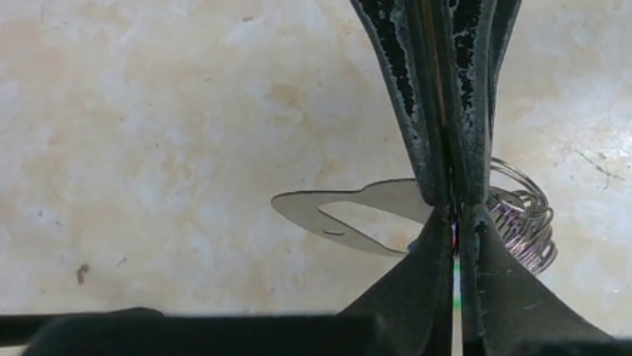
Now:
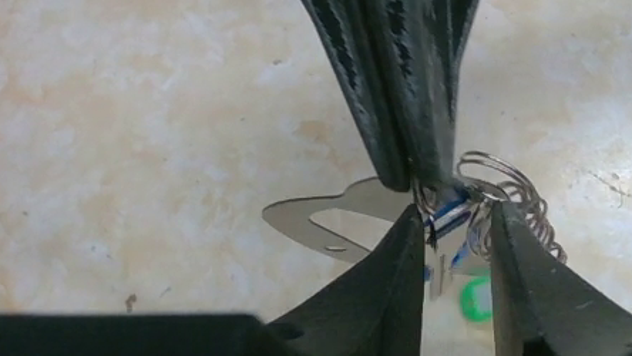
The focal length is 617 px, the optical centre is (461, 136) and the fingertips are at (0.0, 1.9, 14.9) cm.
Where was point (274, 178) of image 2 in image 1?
[241, 144]
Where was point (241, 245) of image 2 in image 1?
[204, 215]
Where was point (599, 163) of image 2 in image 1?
[586, 141]
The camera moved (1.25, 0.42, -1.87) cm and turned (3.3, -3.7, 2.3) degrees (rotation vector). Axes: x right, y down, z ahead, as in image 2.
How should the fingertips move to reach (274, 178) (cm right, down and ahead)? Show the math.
In image 1: (241, 144)
Lens distortion: small
Corrected for the turn = (241, 144) rotated by (-3.3, 3.7, -2.3) degrees = (286, 187)
Parallax in x = 286 - 274 = 12 px
Pixels from centre = 286 - 461 = -175 px
Depth = (focal length * move right - pixels from centre * move ahead) / parallax = (617 * 1.25 - (-175) * (-1.87)) / 12 = (771.25 - 327.25) / 12 = 444 / 12 = 37.0 cm
Right of the camera = (x - centre x) * depth / focal length = (274 - 461) * 37.0 / 617 = -11.2 cm
Down from the camera = (y - centre y) * depth / focal length = (178 - 136) * 37.0 / 617 = 2.5 cm
From the fingertips = (right, down, depth) - fingertips = (-11.2, 2.5, 37.0) - (0.0, 1.9, 14.9) = (-11.2, 0.6, 22.1) cm
Would the fingertips close on that exact spot? no
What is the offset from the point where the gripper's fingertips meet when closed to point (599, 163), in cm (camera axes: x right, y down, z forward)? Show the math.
In image 1: (586, 141)
Lens distortion: small
Corrected for the turn = (586, 141) rotated by (-3.3, 3.7, -2.3) degrees = (629, 171)
Parallax in x = 629 - 599 = 30 px
Pixels from centre = 629 - 461 = 168 px
Depth = (focal length * move right - pixels from centre * move ahead) / parallax = (617 * 1.25 - 168 * (-1.87)) / 30 = (771.25 - (-314.16)) / 30 = 1085.41 / 30 = 36.2 cm
Right of the camera = (x - centre x) * depth / focal length = (599 - 461) * 36.2 / 617 = 8.1 cm
Down from the camera = (y - centre y) * depth / focal length = (163 - 136) * 36.2 / 617 = 1.6 cm
From the fingertips = (right, down, depth) - fingertips = (8.1, 1.6, 36.2) - (0.0, 1.9, 14.9) = (8.1, -0.3, 21.3) cm
Would the fingertips close on that exact spot? no
